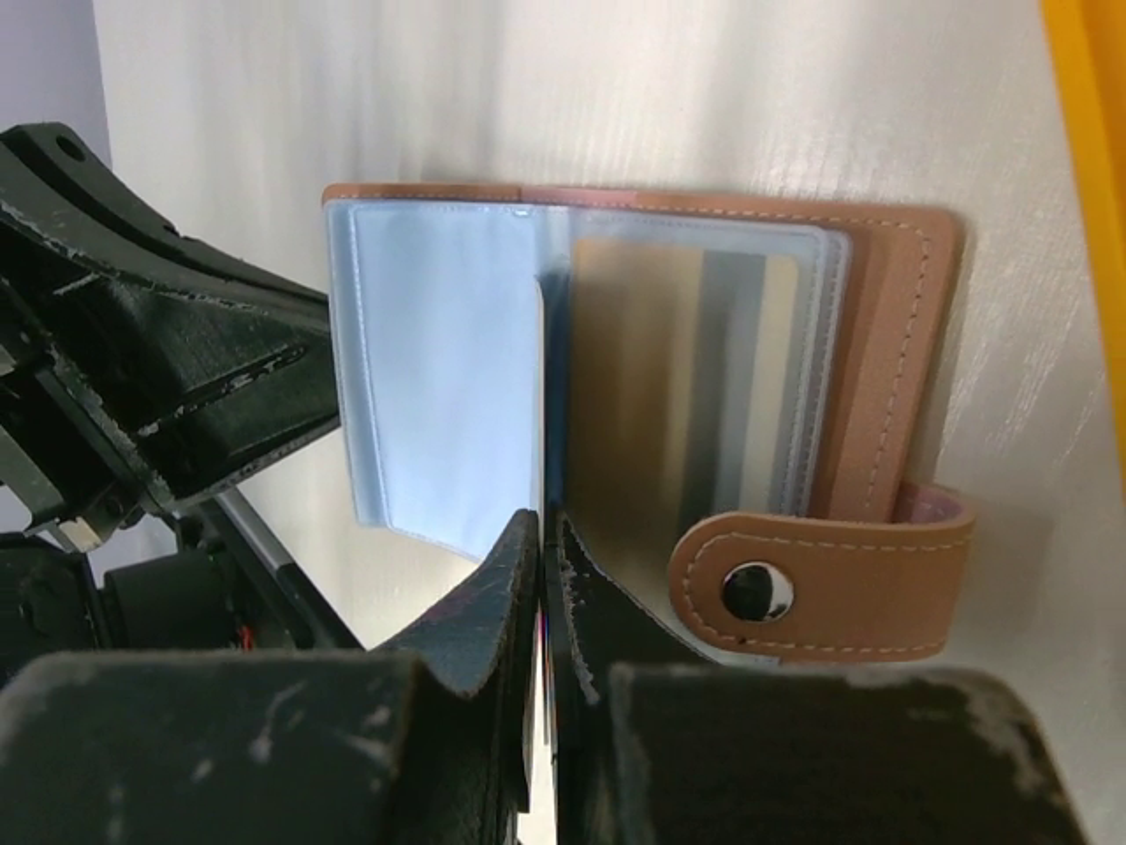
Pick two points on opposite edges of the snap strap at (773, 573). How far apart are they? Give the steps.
Real size ≈ 4.1 cm
Endpoints: (669, 573), (963, 573)
Size in the image = 963 - 669 = 294 px
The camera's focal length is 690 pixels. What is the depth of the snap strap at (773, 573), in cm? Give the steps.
Distance = focal length · real size / size in the image = 690 · 4.1 / 294 = 9.6 cm
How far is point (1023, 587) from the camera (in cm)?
10.0
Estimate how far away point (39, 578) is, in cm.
32.8
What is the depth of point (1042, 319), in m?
0.092
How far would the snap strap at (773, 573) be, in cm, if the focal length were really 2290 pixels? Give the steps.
Distance = focal length · real size / size in the image = 2290 · 4.1 / 294 = 31.9 cm
